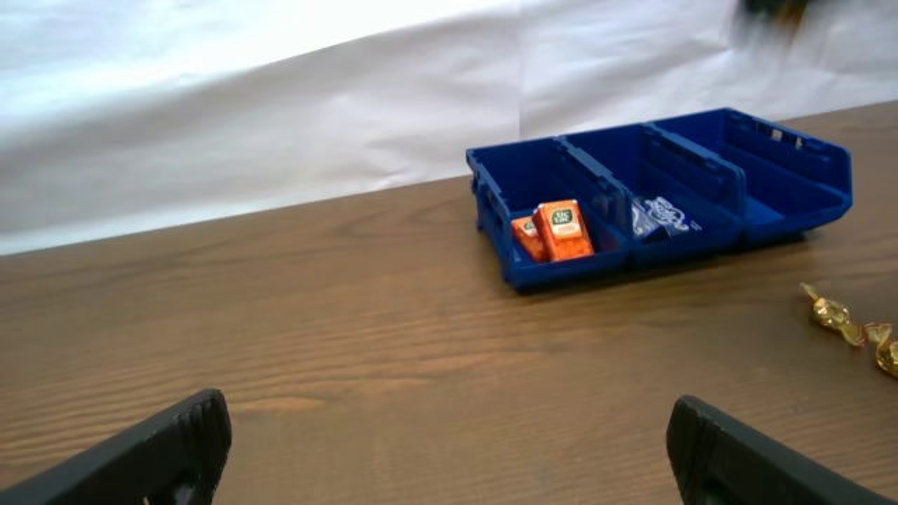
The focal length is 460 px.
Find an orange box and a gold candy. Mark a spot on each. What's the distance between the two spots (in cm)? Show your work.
Orange box: pixel (559, 223), depth: about 39.4 cm
Gold candy: pixel (831, 313), depth: about 32.1 cm
Offset across the image: about 18.9 cm
Depth offset = 39.4 - 32.1 = 7.3 cm
Straight-line distance = sqrt(offset across the image^2 + depth offset^2) = sqrt(18.9^2 + 7.3^2) = 20.3 cm
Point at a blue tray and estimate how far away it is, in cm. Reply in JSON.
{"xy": [755, 177], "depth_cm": 46.4}
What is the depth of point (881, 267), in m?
0.370
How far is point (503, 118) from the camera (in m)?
0.596
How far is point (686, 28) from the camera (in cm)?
57.6
